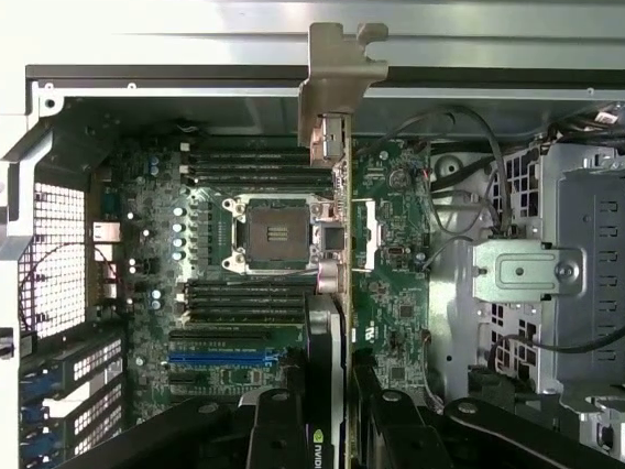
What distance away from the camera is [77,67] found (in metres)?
0.254

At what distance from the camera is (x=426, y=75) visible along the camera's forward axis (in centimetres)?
26.4

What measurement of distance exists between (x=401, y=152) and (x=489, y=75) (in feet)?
0.477

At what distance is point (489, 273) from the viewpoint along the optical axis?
0.328 meters

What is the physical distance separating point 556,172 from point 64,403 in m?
0.400

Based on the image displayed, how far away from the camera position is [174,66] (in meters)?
0.255

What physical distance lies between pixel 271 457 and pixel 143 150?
0.377 m

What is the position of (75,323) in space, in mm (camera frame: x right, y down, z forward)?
(-195, 73, 350)

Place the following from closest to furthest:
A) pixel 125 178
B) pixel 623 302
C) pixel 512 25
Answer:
pixel 623 302 → pixel 125 178 → pixel 512 25

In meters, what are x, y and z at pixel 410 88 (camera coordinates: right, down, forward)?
(0.060, -0.088, 0.263)

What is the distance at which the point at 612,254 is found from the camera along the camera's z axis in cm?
33.0

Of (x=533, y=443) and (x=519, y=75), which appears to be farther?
(x=519, y=75)

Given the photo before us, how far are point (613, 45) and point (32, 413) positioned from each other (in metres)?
0.597

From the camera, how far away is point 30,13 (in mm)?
421

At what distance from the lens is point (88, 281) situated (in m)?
0.371

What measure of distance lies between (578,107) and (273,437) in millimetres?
306

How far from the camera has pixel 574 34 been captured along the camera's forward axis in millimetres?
435

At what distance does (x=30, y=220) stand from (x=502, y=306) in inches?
15.00

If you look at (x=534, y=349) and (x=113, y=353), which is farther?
(x=113, y=353)

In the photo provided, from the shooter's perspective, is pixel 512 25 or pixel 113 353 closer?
pixel 113 353

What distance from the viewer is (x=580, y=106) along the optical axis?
289 millimetres

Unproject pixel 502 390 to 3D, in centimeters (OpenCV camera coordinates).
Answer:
(14.9, 12.3, 34.2)

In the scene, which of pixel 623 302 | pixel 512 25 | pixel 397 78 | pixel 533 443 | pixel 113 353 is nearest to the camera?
pixel 533 443
